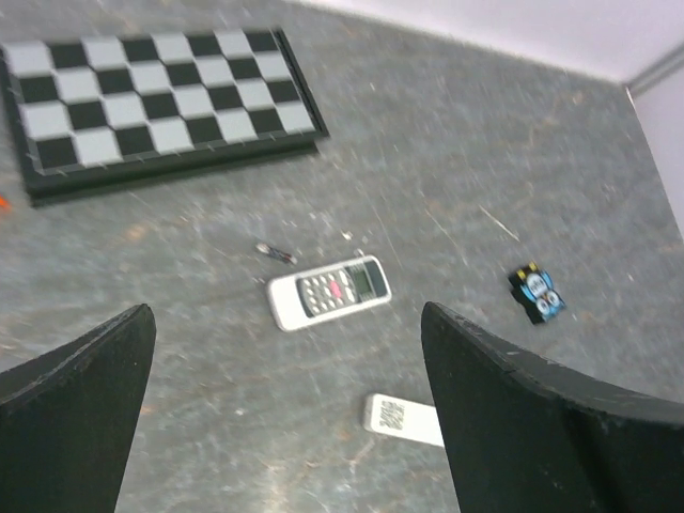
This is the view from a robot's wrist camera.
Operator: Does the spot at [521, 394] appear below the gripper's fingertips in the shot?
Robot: Yes.
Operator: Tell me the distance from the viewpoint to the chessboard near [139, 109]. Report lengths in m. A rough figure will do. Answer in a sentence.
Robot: The chessboard is at a depth of 0.46 m.
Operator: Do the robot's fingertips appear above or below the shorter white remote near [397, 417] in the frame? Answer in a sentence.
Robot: In the frame, the robot's fingertips are above the shorter white remote near [397, 417].
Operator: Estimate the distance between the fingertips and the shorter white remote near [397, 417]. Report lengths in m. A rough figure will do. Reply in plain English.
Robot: Distance from the fingertips to the shorter white remote near [397, 417]: 0.35 m.
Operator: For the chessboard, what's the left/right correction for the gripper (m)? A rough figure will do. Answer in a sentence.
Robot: The side-to-side move that centers the gripper on the chessboard is 0.15 m left.
